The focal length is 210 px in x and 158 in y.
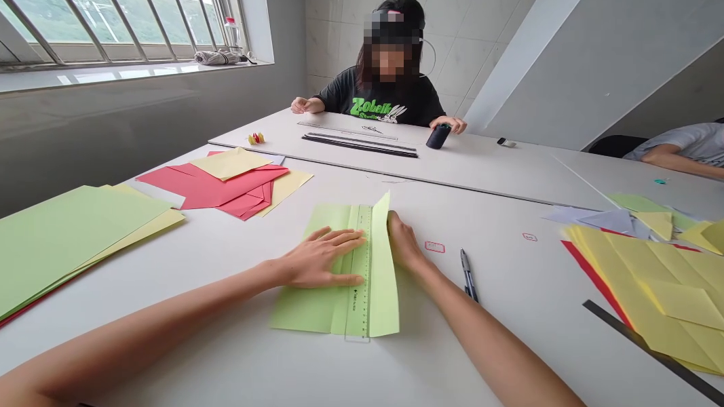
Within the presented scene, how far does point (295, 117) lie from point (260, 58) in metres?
0.677

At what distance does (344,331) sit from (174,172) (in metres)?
0.571

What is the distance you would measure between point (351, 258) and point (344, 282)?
63 mm

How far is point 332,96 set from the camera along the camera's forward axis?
0.974 m

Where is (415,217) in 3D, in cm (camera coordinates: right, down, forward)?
(11.9, 4.0, 48.2)

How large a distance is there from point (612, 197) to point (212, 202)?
115.0 centimetres

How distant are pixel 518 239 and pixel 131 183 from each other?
0.848 metres

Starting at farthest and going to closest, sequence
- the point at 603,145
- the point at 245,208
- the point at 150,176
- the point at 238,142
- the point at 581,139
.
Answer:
the point at 603,145
the point at 581,139
the point at 238,142
the point at 150,176
the point at 245,208

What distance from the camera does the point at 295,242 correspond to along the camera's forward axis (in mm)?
396

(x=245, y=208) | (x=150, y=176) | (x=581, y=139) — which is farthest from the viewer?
(x=581, y=139)

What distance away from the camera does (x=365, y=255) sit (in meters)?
0.381

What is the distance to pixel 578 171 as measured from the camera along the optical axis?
0.846 meters

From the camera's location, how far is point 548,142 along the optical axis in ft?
3.411

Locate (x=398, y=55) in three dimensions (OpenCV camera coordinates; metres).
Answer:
(0.129, -0.680, 0.725)

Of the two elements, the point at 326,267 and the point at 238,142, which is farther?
the point at 238,142

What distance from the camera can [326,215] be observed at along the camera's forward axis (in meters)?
0.451

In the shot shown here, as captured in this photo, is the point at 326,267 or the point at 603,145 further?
the point at 603,145

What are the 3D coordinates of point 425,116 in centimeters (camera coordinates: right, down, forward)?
(28.1, -51.3, 94.4)

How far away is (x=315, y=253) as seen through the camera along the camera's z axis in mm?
325

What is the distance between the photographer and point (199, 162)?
540 mm

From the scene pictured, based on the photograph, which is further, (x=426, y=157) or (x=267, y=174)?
(x=426, y=157)

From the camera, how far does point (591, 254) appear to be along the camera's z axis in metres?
0.476

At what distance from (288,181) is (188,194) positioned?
0.686ft
